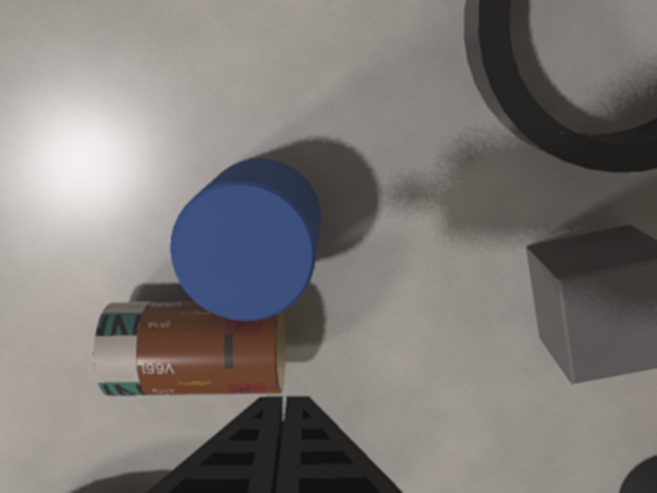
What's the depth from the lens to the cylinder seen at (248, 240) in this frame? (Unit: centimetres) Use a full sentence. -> The z-distance from the camera to the cylinder seen at (248, 240) is 18.2cm.
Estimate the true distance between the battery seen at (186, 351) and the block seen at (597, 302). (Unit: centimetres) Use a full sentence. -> A string stretched from the battery seen at (186, 351) to the block seen at (597, 302) would measure 13.1cm.
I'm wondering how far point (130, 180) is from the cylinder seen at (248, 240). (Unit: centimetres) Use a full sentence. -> The Euclidean distance from the cylinder seen at (248, 240) to point (130, 180) measures 6.7cm.
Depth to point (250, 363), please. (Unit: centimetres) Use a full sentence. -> The depth of point (250, 363) is 20.7cm.
